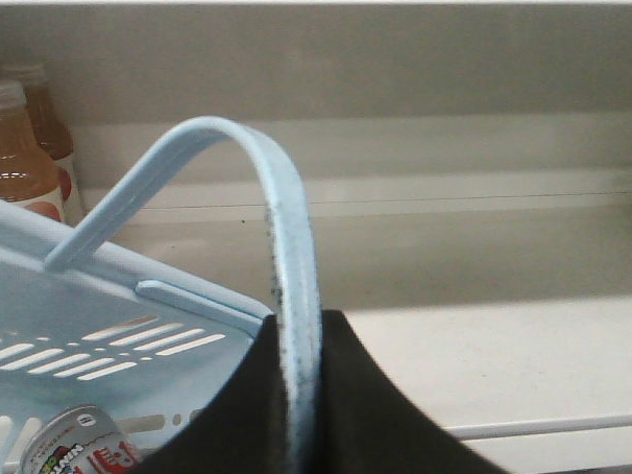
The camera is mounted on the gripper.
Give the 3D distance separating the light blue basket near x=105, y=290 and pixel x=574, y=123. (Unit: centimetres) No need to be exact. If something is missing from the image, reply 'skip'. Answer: 61 cm
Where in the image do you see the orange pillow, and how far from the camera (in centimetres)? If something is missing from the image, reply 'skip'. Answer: skip
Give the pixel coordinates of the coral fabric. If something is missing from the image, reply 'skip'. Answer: skip
